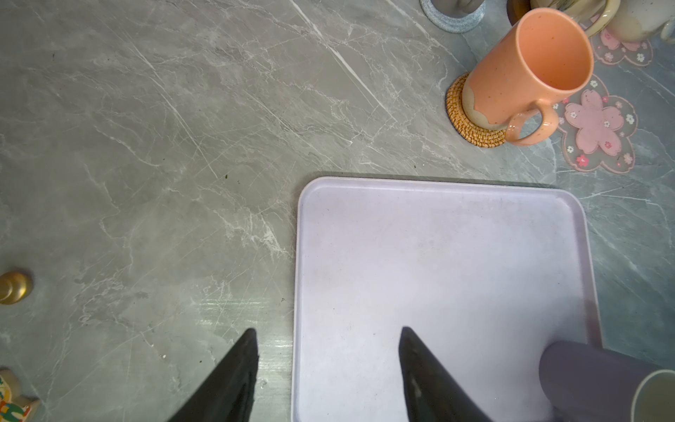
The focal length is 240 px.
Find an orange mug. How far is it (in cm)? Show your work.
Location: (516, 66)
Edge pixels: (491, 49), (563, 98)
Span in pixels = sqrt((563 - 491)^2 + (98 - 49)^2) = 87 px
Actual span ≈ 8.7 cm
Distance from the camera = focal length * actual span / span in pixels = 240 * 8.7 / 87 = 24.0 cm
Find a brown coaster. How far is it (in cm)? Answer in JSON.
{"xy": [483, 138], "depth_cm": 32.3}
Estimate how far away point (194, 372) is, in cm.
24.5
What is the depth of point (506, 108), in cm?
26.8
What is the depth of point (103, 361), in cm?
23.7
